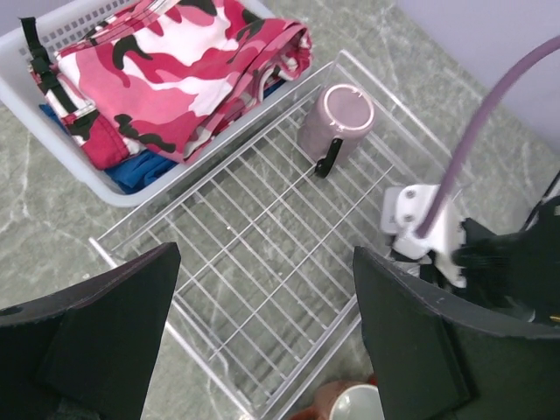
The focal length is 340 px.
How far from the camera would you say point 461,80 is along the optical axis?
2.293 feet

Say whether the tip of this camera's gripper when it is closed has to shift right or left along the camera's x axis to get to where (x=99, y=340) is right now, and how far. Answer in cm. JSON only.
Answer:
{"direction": "left", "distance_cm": 4.0}

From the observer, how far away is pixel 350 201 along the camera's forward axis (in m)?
0.553

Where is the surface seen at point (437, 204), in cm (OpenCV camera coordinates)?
(10.3, -0.5, 22.0)

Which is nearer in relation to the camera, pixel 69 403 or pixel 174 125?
pixel 69 403

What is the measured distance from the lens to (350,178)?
56.5cm

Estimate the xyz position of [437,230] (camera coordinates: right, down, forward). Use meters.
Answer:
(0.104, 0.012, 0.224)

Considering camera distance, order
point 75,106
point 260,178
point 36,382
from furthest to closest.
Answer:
1. point 260,178
2. point 75,106
3. point 36,382

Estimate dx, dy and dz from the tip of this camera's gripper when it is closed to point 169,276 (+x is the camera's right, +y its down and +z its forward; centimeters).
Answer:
(-3.9, 0.8, -1.0)

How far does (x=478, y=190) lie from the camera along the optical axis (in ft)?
2.035

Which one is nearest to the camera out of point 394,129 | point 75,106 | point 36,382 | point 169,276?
point 36,382

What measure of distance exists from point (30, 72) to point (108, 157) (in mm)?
145

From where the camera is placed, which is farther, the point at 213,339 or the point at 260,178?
the point at 260,178

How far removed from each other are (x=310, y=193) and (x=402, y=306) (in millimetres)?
455

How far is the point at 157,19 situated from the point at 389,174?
43.1cm

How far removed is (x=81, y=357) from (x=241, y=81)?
0.384m

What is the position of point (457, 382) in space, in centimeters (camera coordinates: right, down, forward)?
(3.3, 3.2, 6.3)

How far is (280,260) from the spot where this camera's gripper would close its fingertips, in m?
0.355

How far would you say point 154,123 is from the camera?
0.417 m

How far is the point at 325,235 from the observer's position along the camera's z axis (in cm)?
52.3

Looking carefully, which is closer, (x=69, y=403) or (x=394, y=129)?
(x=69, y=403)

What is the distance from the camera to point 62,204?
45.9 centimetres

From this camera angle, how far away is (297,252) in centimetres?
50.9

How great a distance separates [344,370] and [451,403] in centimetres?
44.8

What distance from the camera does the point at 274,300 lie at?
481mm

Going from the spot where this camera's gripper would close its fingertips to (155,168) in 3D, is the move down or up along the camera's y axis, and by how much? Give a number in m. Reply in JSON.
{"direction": "up", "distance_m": 0.071}

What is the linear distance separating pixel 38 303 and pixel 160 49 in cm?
48.2
